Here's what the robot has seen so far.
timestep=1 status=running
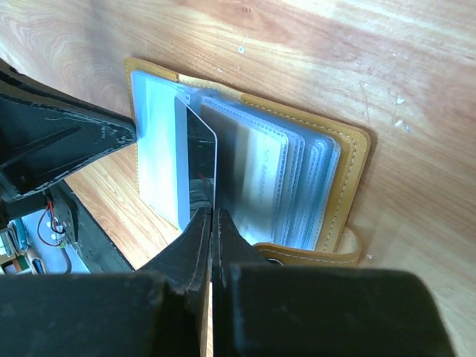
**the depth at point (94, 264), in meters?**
0.412

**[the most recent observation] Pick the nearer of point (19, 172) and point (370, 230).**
point (370, 230)

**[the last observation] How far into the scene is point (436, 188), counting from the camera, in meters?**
0.106

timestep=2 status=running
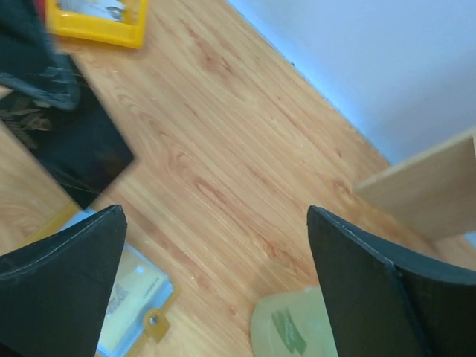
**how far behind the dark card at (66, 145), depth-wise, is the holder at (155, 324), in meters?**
0.150

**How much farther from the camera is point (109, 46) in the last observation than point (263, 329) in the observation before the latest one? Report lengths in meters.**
0.419

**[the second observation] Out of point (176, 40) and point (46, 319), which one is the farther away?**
point (176, 40)

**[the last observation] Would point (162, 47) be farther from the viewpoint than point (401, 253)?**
yes

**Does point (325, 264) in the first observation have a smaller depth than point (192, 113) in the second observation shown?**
yes

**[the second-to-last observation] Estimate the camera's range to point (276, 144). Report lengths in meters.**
0.126

